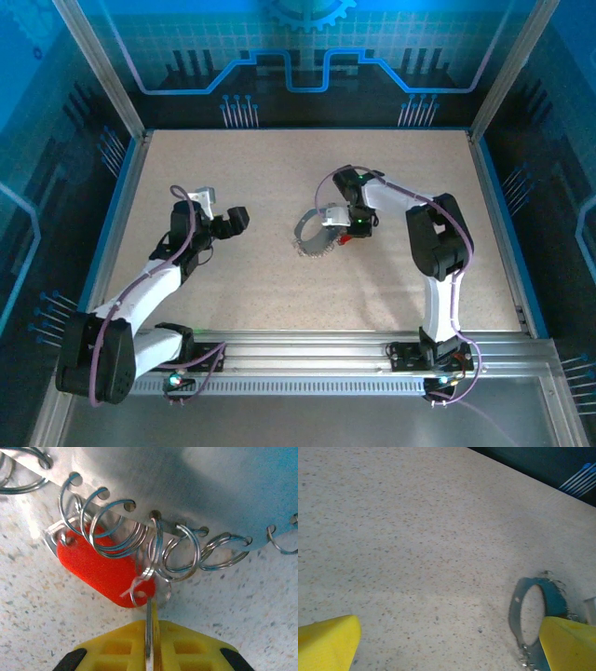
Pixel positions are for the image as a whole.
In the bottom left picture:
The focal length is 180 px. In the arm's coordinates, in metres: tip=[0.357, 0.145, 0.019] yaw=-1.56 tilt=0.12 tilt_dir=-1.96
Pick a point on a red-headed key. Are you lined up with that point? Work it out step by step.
Red-headed key: at (98, 563)
Spot straight below the gripper: (150, 616)
Gap right in the image ~ -0.023 m
Gap up in the image ~ 0.038 m
Image right, in the arm's axes = (cos(yaw), sin(yaw)) = (cos(-1.56), sin(-1.56)) = (0.011, -1.000)
Image up, in the arm's axes = (-sin(yaw), cos(yaw)) = (1.000, 0.011)
Move = gap right * image right + gap up * image up = -0.023 * (0.011, -1.000) + 0.038 * (1.000, 0.011) = (0.038, 0.023) m
New position = tip + move = (0.357, 0.145) + (0.038, 0.023) = (0.395, 0.168) m
Length of the move = sqrt(0.038**2 + 0.023**2) = 0.044 m
Lined up (within 0.02 m)? 0.044 >= 0.02, so no
